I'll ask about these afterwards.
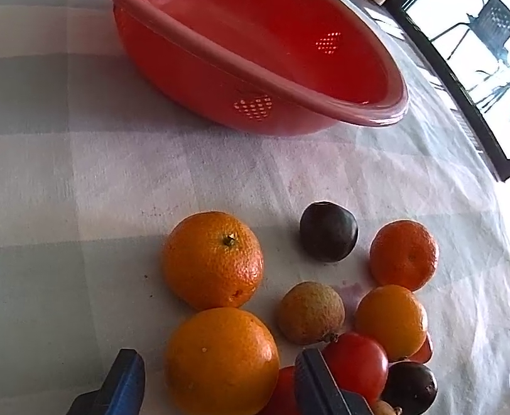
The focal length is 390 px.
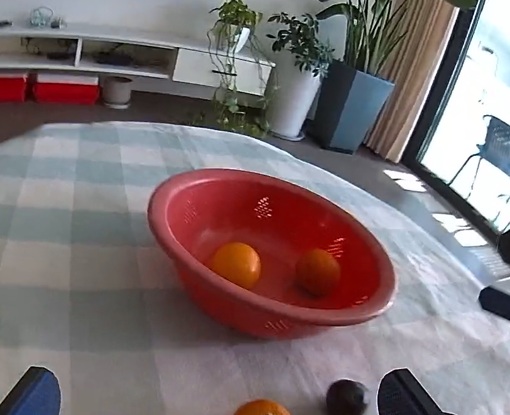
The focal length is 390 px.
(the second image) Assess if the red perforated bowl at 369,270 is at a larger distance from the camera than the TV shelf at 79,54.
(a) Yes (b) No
b
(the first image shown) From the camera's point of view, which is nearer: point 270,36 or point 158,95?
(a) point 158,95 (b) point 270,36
a
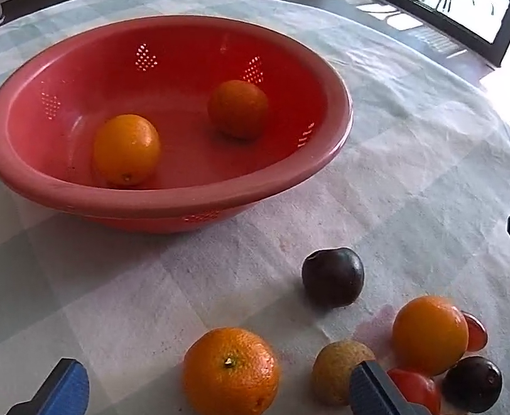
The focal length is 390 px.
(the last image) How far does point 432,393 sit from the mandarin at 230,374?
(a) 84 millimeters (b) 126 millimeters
a
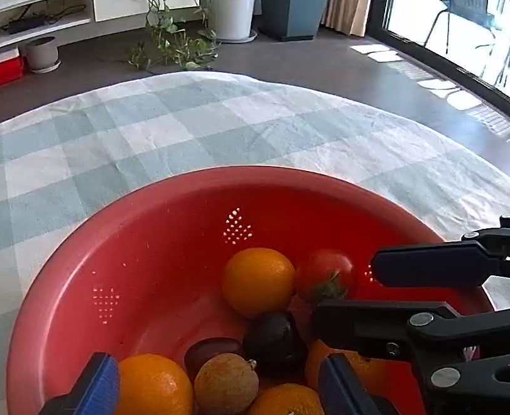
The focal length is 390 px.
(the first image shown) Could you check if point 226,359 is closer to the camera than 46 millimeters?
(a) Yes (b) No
b
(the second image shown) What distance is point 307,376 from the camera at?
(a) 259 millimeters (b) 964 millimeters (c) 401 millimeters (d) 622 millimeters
a
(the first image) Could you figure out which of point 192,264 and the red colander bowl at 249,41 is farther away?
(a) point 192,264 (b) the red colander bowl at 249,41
b
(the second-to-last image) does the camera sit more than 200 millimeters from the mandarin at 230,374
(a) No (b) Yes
a
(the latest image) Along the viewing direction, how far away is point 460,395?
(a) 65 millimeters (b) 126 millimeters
a
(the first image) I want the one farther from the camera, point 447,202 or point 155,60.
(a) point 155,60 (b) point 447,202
b
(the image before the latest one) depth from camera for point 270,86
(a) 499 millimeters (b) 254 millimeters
b
